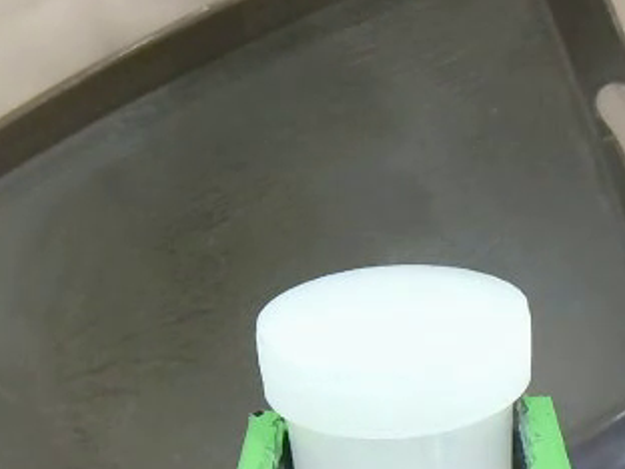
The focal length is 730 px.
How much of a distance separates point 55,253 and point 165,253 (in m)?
0.049

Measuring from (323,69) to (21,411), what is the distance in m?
0.206

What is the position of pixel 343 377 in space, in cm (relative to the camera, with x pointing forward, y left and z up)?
(11.9, -0.5, -2.4)

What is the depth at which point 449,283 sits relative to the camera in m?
0.141

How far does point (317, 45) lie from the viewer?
30.3 centimetres

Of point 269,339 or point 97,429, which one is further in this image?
point 97,429

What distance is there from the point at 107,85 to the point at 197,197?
62 millimetres

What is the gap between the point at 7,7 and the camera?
0.285 m

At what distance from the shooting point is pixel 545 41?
315 mm

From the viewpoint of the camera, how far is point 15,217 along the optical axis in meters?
0.297

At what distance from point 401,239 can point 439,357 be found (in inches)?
8.20

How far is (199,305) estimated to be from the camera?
315 mm

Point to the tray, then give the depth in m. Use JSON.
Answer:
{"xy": [155, 309], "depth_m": 0.313}

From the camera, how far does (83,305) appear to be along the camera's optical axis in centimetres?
30.8

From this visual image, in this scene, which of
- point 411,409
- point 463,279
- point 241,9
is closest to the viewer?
point 411,409

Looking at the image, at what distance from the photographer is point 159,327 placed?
12.39 inches

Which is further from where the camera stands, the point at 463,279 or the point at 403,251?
the point at 403,251

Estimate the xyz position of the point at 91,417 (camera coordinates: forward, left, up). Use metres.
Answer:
(0.317, 0.103, -0.082)
